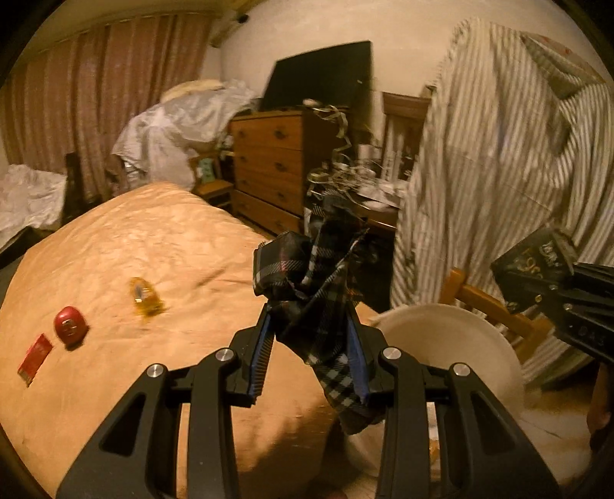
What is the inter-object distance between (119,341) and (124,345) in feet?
0.06

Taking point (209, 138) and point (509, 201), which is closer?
point (509, 201)

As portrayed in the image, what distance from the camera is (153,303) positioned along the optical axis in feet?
1.14

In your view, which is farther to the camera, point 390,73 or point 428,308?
point 390,73

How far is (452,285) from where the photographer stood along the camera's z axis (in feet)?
1.30

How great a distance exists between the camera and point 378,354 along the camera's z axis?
0.07 meters

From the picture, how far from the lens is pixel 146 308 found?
0.34 meters

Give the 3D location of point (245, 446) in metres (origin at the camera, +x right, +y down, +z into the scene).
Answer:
(-0.075, 0.220, 0.194)

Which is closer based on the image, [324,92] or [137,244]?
[137,244]

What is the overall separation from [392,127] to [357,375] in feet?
4.35

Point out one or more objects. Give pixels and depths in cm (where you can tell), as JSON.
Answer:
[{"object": "striped shirt", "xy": [499, 154], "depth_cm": 48.0}, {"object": "yellow wrapper", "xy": [144, 296], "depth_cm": 33.5}, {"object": "wooden chair", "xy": [491, 303], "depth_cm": 35.0}, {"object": "dark plaid wrapper", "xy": [307, 276], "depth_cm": 9.9}, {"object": "tan bed", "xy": [154, 238], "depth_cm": 57.1}, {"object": "red packet", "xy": [35, 359]}]

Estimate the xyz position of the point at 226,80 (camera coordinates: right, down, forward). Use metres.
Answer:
(-0.962, -1.976, 2.023)

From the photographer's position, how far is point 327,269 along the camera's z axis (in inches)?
3.93

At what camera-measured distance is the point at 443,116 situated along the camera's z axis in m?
0.56

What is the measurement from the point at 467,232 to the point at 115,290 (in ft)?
3.12

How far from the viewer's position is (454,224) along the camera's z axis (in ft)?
2.07

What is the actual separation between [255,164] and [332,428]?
1569mm

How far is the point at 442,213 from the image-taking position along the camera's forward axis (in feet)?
2.11
